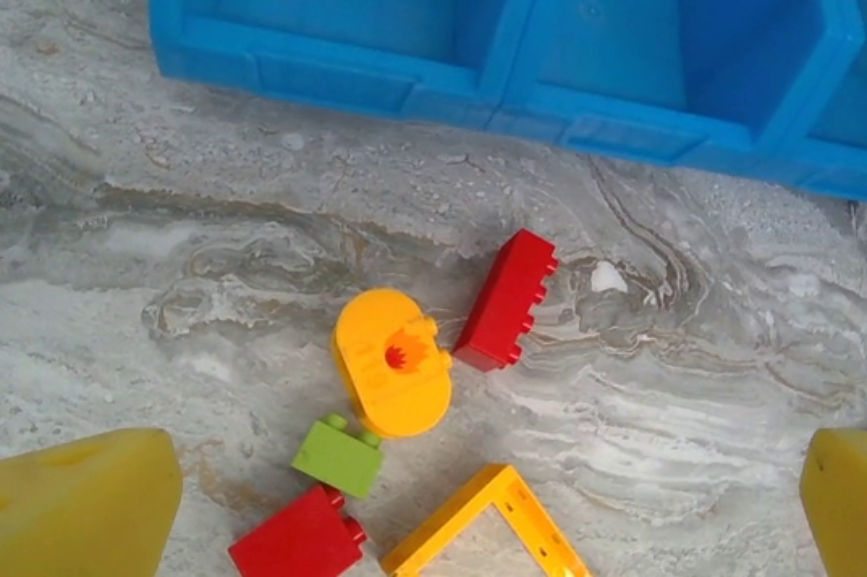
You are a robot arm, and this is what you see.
Input: How far do the fingertips need to slide left or right to match up with the small green brick @ <337, 454>?
[A] left: 6 centimetres
[B] right: 6 centimetres
Output: [A] left: 6 centimetres
Input: How far is the red brick @ <503, 299> from my fingertips?
[A] 6 centimetres
[B] 3 centimetres
[C] 11 centimetres
[D] 20 centimetres
Output: [D] 20 centimetres
Input: Tell me the distance from the viewpoint to the small green brick @ <337, 454>.
[A] 51 centimetres
[B] 25 centimetres
[C] 12 centimetres
[D] 6 centimetres
Output: [B] 25 centimetres
